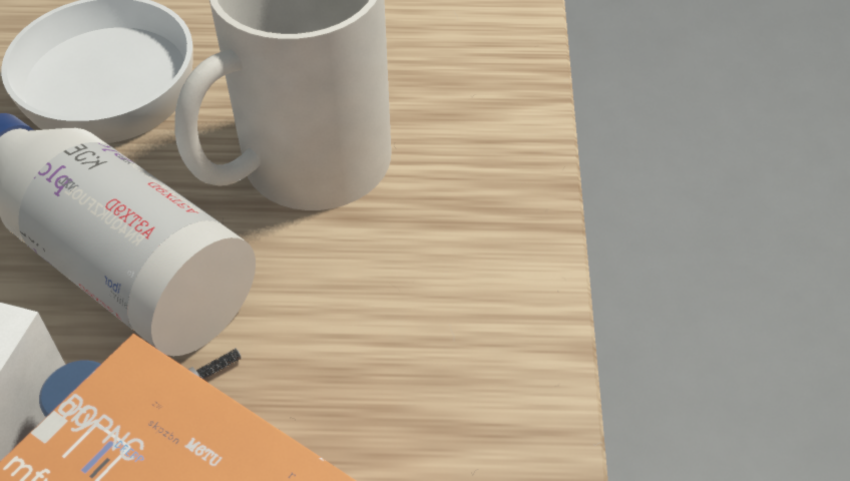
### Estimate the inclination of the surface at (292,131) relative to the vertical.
about 0°

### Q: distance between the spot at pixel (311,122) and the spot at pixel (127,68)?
about 0.161 meters

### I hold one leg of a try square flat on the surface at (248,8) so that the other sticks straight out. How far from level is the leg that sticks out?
about 0°

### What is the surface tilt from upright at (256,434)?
about 90°

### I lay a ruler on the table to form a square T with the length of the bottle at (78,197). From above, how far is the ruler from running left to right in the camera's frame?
about 50°

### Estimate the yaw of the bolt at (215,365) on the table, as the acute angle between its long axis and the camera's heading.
about 56°

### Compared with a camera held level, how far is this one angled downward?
about 51°

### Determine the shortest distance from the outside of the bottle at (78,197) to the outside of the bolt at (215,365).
about 0.007 meters

